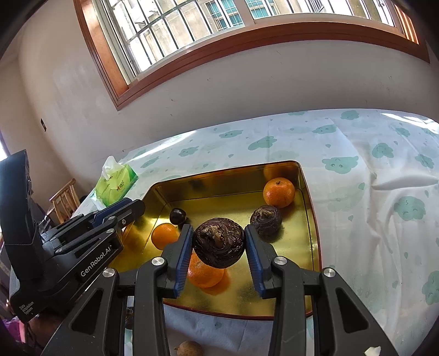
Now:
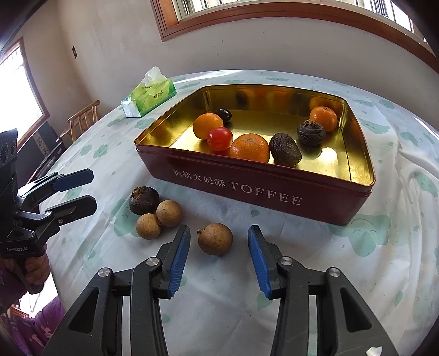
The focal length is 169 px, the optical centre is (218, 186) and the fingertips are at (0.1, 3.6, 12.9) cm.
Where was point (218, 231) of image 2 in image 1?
[188, 350]
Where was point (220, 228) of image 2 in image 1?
[189, 348]
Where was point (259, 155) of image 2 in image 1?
[209, 279]
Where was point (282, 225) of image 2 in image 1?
[242, 333]
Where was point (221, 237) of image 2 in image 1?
[191, 354]
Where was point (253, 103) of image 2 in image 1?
[210, 185]
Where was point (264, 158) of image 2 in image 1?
[214, 280]
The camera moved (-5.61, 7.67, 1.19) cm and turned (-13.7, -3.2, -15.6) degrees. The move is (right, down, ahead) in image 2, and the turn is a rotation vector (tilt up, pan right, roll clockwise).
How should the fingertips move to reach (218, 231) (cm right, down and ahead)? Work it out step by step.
Same point in image 1: (188, 350)
Lens distortion: too large to triangulate
Estimated depth ≈ 11.6 cm
Right of the camera = (x − centre x) × depth / focal length = (218 − 218) × 11.6 / 169 = 0.0 cm
Down from the camera = (y − centre y) × depth / focal length = (231 − 186) × 11.6 / 169 = 3.1 cm
Offset = (right, down, depth) − fingertips = (0.0, 3.1, 11.6) − (0.1, 3.6, 12.9) = (-0.1, -0.5, -1.3) cm
If I closed now, would that point be between the fingertips? yes
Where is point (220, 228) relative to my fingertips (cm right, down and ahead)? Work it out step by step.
Same point in image 1: (189, 348)
Lens distortion: too large to triangulate
Estimated depth ≈ 11.8 cm
Right of the camera = (x − centre x) × depth / focal length = (220 − 218) × 11.8 / 169 = 0.1 cm
Down from the camera = (y − centre y) × depth / focal length = (228 − 186) × 11.8 / 169 = 2.9 cm
Offset = (right, down, depth) − fingertips = (0.1, 2.9, 11.8) − (0.1, 3.6, 12.9) = (0.0, -0.7, -1.1) cm
If I closed now, would that point be between the fingertips? yes
